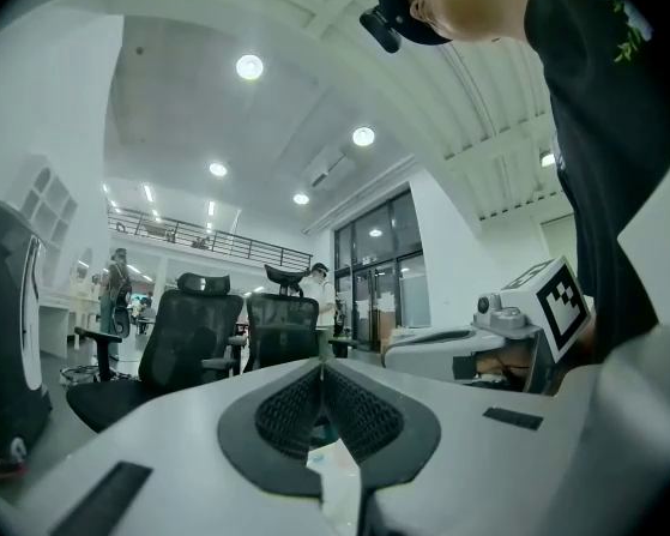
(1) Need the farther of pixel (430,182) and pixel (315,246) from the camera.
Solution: Pixel (315,246)
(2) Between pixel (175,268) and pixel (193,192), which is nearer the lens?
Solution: Pixel (175,268)
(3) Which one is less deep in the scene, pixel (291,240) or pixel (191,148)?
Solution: Pixel (191,148)
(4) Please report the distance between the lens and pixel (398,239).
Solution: Approx. 4.96 m
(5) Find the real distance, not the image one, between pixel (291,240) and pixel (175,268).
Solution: Approx. 4.42 m
